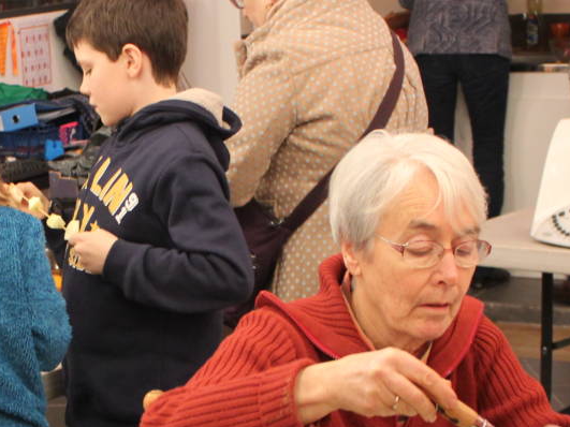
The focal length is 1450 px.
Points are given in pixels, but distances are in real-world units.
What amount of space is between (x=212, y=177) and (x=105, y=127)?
1.80 feet

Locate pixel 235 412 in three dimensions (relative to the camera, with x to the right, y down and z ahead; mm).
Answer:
(-65, 267, 1945)

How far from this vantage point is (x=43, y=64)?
22.7 feet

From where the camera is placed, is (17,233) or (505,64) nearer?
(17,233)

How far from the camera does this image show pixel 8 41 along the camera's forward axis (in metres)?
6.66

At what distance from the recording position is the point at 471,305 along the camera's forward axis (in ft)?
7.26

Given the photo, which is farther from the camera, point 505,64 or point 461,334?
point 505,64

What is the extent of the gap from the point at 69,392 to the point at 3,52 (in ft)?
12.9

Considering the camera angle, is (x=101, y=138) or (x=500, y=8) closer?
(x=101, y=138)

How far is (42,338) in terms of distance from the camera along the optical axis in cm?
259

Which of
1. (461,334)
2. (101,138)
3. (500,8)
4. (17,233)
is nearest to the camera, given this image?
(461,334)

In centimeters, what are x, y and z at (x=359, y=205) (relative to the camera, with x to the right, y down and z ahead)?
(10, -1, 210)

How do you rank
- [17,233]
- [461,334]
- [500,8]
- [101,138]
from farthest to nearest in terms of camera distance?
1. [500,8]
2. [101,138]
3. [17,233]
4. [461,334]

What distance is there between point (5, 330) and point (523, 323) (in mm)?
4147

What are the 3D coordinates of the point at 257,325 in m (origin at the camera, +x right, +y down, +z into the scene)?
(-0.04, 0.16, 2.13)

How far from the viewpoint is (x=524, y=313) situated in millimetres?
6469

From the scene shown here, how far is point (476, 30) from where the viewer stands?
265 inches

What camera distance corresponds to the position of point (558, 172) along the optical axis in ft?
13.2

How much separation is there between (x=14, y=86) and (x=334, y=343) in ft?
14.6

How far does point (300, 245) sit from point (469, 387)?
1496 mm

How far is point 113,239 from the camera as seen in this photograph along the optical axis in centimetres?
280

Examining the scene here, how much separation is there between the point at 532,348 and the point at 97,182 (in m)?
3.41

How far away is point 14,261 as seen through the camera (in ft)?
8.41
